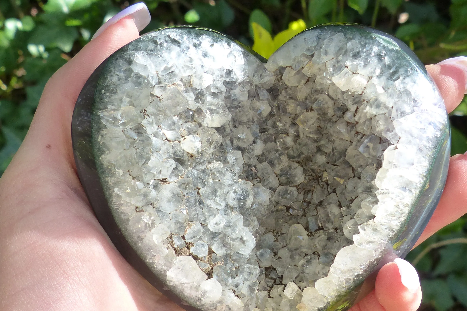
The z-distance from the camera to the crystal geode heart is 24.3 cm.
